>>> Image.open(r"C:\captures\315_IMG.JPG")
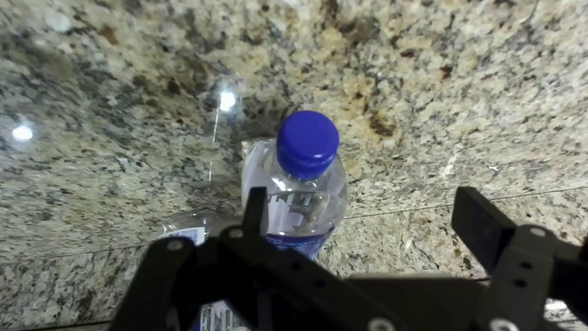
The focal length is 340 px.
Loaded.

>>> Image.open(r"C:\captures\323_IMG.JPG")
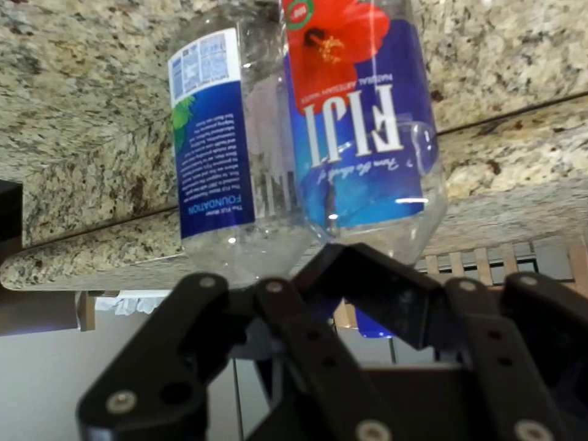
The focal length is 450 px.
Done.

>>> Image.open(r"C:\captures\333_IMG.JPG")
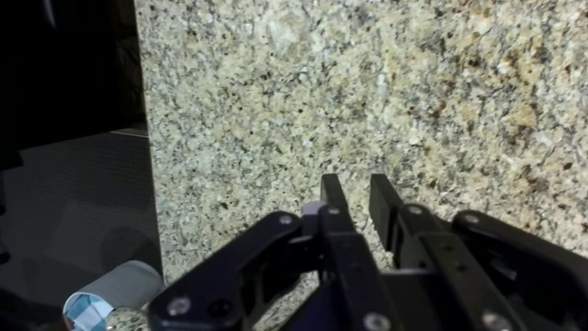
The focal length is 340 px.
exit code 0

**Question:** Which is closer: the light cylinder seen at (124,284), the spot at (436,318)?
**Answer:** The spot at (436,318)

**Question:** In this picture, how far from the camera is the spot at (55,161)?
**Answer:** Around 75.7 inches

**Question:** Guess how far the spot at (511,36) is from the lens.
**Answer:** Around 12.2 inches

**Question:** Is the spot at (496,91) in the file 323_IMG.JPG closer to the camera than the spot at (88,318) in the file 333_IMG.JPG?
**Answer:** Yep

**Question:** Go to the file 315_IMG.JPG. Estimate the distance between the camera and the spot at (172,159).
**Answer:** Around 9.4 inches

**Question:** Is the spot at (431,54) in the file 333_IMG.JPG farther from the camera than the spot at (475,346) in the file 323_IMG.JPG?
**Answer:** Yep

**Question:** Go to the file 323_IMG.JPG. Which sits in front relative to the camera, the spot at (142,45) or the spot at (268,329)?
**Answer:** The spot at (268,329)

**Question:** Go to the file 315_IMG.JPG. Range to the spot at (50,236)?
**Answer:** Around 13.7 inches

